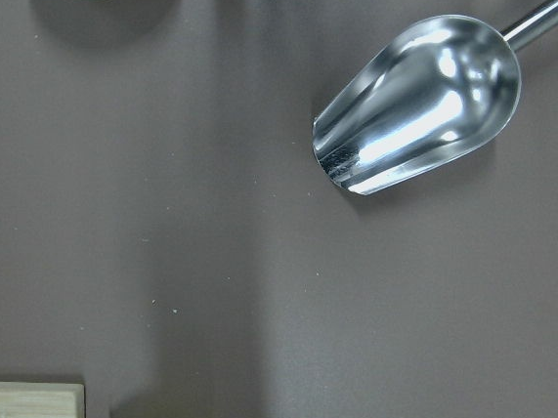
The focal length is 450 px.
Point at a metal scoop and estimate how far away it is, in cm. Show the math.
Position in the image: (433, 98)
Edge pixels: (411, 25), (473, 149)
Span in pixels = sqrt((473 - 411)^2 + (149 - 25)^2) = 139 px
Physical span ≈ 10.0 cm
Distance from the camera = focal length * physical span / span in pixels = 450 * 10.0 / 139 = 32.4 cm
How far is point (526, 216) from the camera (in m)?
0.35
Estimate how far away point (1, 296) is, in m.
0.38
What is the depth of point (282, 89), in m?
0.37
